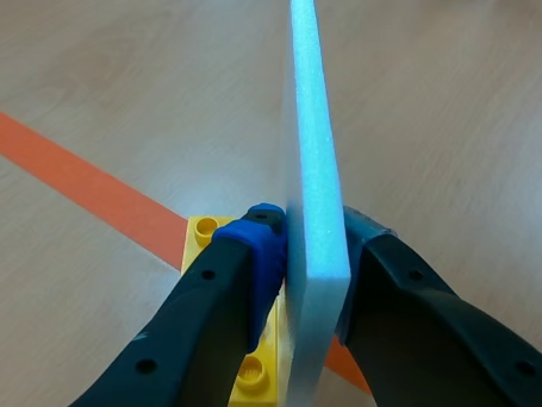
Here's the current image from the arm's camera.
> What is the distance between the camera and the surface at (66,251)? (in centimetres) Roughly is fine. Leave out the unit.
19
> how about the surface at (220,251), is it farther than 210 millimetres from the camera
No.
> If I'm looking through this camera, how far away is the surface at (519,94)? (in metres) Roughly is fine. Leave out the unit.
0.22
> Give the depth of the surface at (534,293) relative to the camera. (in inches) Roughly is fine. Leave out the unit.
6
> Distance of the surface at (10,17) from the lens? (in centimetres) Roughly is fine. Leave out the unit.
30
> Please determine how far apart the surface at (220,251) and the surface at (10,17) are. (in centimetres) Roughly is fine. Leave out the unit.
29
